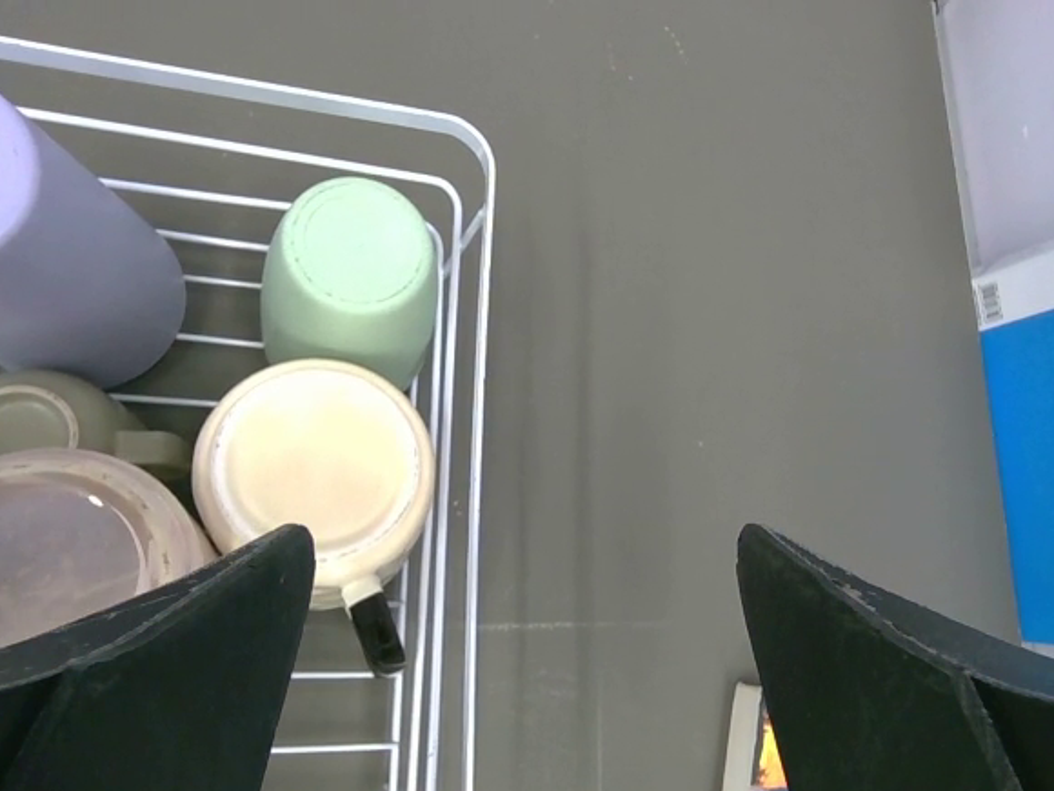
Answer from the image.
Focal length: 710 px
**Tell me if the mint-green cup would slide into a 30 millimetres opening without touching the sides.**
no

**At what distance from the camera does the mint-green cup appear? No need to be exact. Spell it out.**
two hundred forty-six millimetres

